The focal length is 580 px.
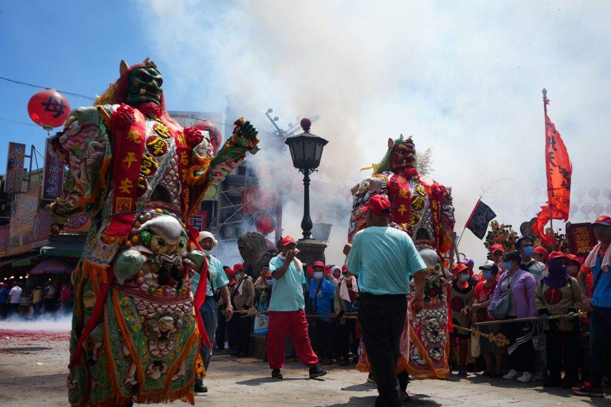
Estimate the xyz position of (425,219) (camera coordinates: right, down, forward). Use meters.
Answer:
(1.27, 0.17, 6.09)

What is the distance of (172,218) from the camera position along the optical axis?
3.94 meters

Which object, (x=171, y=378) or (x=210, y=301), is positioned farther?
(x=210, y=301)

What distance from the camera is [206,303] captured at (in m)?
6.43

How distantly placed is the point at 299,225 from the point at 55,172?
16442 millimetres

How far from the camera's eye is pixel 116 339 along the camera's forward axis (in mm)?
3689

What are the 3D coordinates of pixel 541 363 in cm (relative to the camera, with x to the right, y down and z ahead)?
(320, 217, 780)

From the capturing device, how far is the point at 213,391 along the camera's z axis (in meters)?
6.35

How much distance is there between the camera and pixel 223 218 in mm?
37812

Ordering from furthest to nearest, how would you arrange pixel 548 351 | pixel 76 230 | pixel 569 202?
pixel 76 230
pixel 569 202
pixel 548 351

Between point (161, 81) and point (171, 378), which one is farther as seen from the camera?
point (161, 81)

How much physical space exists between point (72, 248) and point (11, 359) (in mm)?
19324

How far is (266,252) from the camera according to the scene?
1278 centimetres

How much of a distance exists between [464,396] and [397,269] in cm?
232

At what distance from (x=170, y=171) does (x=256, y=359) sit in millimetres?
7223

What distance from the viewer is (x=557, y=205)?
1395 centimetres

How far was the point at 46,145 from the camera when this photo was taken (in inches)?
1012

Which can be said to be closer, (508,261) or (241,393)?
(241,393)

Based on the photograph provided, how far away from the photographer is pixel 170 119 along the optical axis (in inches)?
180

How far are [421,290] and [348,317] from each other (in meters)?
5.17

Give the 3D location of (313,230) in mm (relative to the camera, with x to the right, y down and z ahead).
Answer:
(481, 1640, 34375)

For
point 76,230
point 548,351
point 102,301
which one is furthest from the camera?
point 76,230

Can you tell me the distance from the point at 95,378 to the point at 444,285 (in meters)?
3.62
